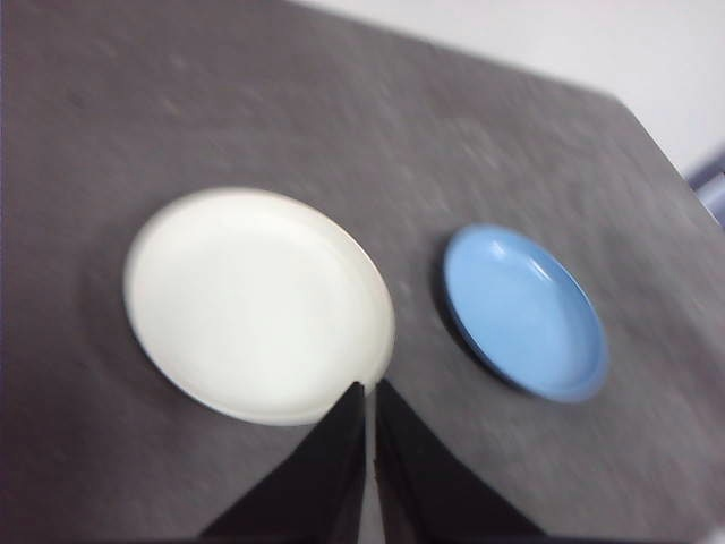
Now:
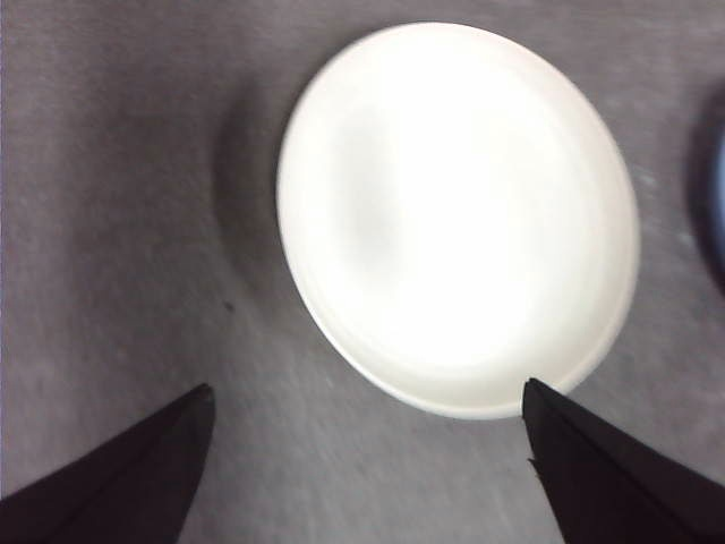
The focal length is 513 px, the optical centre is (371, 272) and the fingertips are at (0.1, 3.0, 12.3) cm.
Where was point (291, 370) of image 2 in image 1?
[130, 408]
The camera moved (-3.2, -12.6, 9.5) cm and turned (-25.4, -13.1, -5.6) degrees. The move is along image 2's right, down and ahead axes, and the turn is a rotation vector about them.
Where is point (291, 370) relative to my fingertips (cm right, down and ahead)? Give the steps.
Same point in image 1: (130, 408)
Lens distortion: small
Without the rotation = (130, 408) rotated by (25.4, 13.1, 5.6) degrees = (264, 158)
Shift in y = 158 - 370 = -212 px
Pixels from centre = 158 - 272 = -114 px
Depth = (focal length * move down - pixels from centre * move ahead) / shift = (513 * (-12.6) - (-114) * 9.5) / (-212) = (-6463.8 - (-1083)) / (-212) = -5380.8 / (-212) = 25.4 cm
Right of the camera = (x - centre x) * depth / focal length = (291 - 371) * 25.4 / 513 = -4.0 cm
Down from the camera = (y - centre y) * depth / focal length = (370 - 272) * 25.4 / 513 = 4.9 cm
Offset = (right, down, depth) - fingertips = (-4.0, 4.9, 25.4) - (0.1, 3.0, 12.3) = (-4.1, 1.9, 13.1) cm
Between the fingers? no
